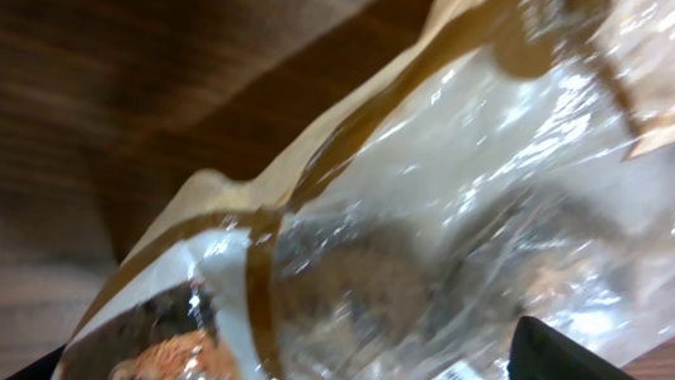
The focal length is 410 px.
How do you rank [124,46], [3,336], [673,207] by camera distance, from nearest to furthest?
1. [124,46]
2. [3,336]
3. [673,207]

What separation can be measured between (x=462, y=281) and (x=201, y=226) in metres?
0.069

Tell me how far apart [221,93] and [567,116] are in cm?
7.5

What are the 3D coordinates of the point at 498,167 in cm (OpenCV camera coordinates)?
(3.7, -0.5, 9.7)

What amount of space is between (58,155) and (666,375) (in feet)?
0.844

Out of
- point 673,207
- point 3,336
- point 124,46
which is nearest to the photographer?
point 124,46

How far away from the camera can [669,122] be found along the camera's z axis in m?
0.103

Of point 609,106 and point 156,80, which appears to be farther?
point 609,106

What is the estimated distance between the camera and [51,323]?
9.5 cm

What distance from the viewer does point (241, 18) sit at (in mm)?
68

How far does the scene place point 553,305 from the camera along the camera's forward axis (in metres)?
0.132

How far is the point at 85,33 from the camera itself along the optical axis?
0.064m

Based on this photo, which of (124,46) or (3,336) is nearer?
(124,46)

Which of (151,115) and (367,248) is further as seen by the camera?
(367,248)

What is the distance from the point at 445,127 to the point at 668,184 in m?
0.075

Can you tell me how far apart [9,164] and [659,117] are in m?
0.140

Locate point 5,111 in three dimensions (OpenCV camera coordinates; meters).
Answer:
(-0.057, -0.013, 0.067)

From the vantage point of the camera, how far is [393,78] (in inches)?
3.16

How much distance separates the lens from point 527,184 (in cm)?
10.3

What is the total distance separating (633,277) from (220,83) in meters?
0.144

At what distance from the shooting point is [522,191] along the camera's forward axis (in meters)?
0.103

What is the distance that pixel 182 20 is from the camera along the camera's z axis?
66mm

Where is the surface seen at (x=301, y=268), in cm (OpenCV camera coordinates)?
(-0.8, 1.8, 9.4)
